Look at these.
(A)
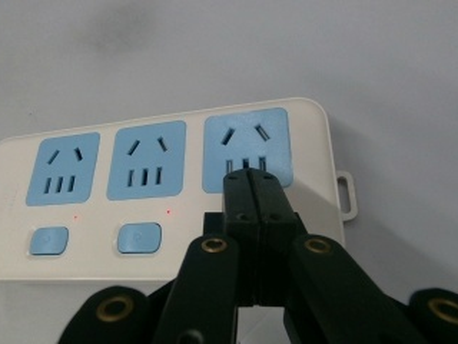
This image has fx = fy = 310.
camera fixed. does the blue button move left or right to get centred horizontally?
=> right
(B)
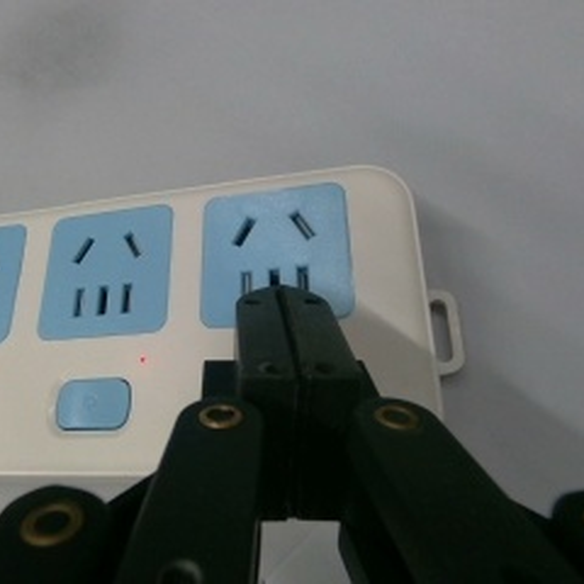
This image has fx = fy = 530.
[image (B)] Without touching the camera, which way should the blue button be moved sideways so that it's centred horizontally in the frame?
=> right
